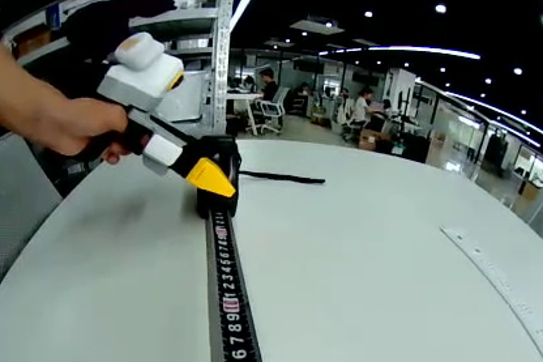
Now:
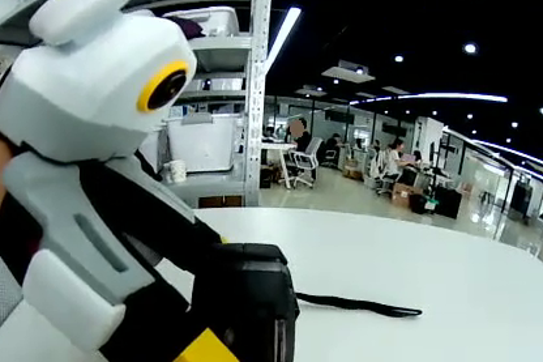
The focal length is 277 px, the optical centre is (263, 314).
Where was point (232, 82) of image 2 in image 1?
[199, 42]
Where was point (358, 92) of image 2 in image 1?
[327, 43]
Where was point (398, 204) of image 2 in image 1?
[365, 148]
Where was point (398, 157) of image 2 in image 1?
[366, 104]
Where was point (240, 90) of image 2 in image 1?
[206, 47]
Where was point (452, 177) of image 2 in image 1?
[421, 124]
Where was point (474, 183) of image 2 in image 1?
[447, 133]
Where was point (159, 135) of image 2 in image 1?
hidden
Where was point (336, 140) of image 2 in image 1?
[304, 89]
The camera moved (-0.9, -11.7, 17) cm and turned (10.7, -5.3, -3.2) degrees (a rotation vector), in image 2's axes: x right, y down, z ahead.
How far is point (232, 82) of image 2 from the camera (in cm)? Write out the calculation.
Same point in image 1: (199, 42)
Lens distortion: too large to triangulate
Estimated depth: about 152.0 cm
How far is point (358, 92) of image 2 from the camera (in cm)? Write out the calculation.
Same point in image 1: (327, 43)
Lens distortion: too large to triangulate
Estimated depth: about 440.5 cm
